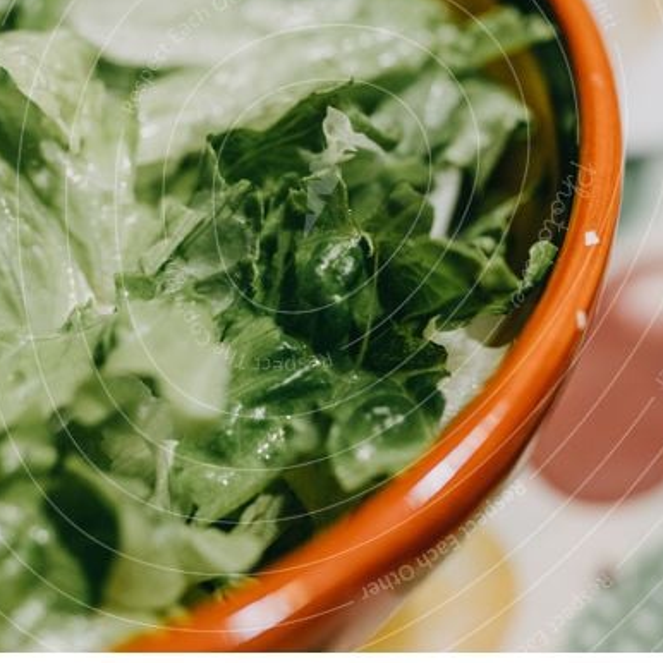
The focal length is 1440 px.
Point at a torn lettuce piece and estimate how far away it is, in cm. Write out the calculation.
Position in the image: (318, 67)
Opposite edges: (139, 119), (541, 19)
Size in the image = √((541 − 139)² + (119 − 19)²) = 414 px
Physical size ≈ 8.5 cm
Depth = focal length × physical size ÷ size in the image = 1440 × 8.5 ÷ 414 = 29.6 cm
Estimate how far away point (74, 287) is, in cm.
27.0
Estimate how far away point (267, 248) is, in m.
0.27
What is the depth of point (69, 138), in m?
0.28
